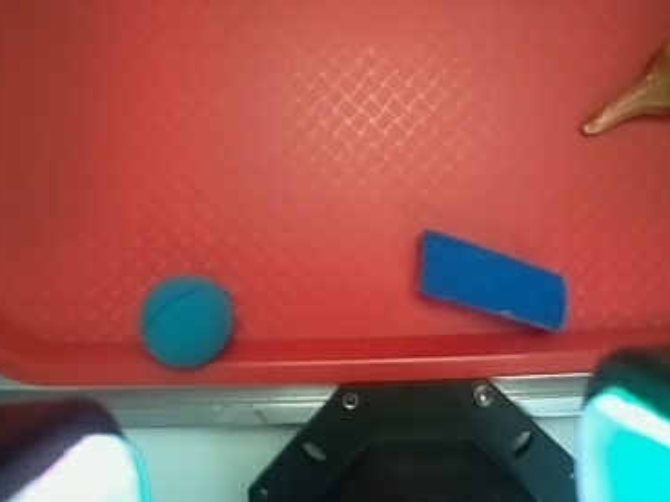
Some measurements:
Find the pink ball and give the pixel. can't see any pink ball
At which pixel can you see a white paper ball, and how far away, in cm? not found
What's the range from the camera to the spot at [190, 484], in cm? 29.8
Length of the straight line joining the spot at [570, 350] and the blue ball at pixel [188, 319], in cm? 17.8
